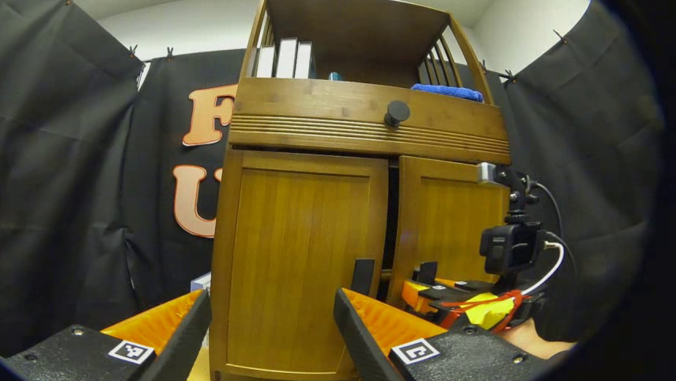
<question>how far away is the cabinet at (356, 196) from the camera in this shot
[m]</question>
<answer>Approximately 0.411 m.</answer>
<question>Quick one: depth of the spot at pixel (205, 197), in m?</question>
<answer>Approximately 0.878 m.</answer>
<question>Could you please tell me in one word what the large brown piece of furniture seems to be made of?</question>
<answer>Wood</answer>
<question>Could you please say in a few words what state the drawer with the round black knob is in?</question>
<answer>Pushed shut</answer>
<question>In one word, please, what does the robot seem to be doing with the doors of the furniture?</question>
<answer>Opening</answer>
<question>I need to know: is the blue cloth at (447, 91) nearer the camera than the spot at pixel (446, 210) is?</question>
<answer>No.</answer>
